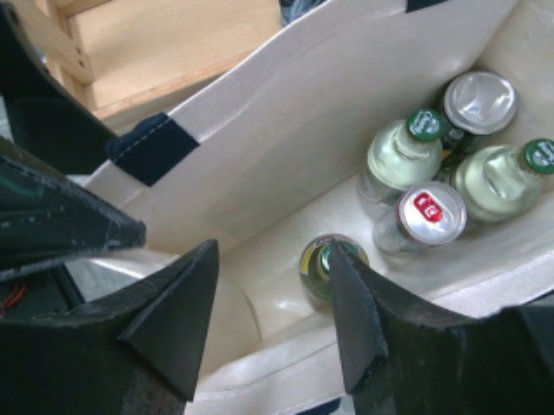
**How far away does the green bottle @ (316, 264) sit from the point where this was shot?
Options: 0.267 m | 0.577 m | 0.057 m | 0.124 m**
0.267 m

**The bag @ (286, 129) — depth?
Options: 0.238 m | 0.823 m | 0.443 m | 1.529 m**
0.238 m

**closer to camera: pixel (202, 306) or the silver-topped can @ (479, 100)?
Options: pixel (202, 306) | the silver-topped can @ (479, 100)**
pixel (202, 306)

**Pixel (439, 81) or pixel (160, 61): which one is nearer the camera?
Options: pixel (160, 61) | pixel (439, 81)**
pixel (439, 81)

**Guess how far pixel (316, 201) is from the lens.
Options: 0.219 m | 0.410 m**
0.410 m

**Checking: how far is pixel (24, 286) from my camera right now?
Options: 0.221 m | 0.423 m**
0.423 m

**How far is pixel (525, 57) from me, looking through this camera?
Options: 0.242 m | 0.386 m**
0.242 m

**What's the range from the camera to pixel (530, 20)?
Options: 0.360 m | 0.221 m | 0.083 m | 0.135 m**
0.221 m

